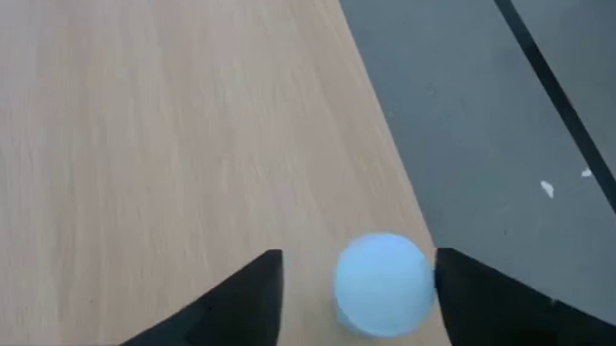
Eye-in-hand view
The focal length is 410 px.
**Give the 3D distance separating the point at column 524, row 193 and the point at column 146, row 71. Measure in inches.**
About 54.8 in.

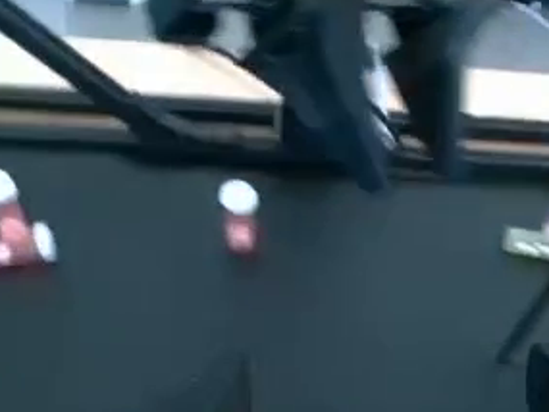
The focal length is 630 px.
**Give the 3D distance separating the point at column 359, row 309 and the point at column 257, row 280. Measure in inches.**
About 3.5 in.

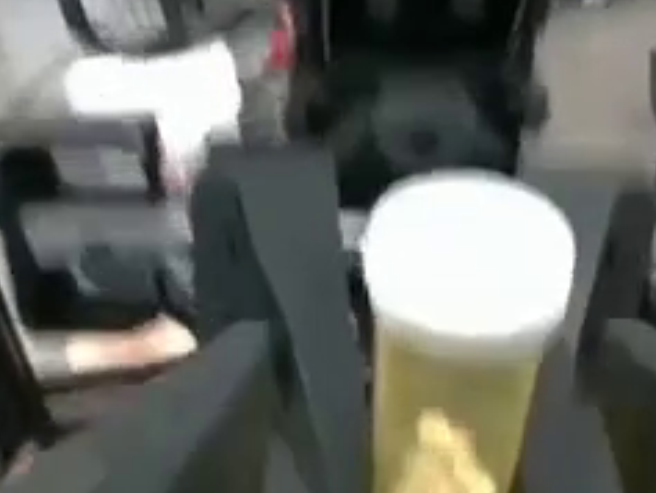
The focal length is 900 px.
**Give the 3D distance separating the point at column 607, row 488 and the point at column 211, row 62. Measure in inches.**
About 77.2 in.

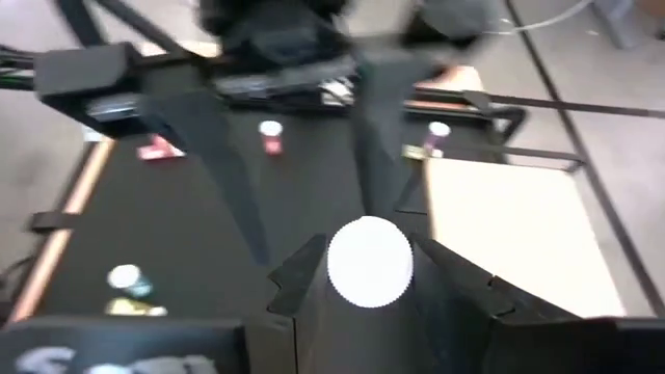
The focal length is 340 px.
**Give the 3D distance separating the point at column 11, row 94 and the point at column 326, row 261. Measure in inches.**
About 91.5 in.

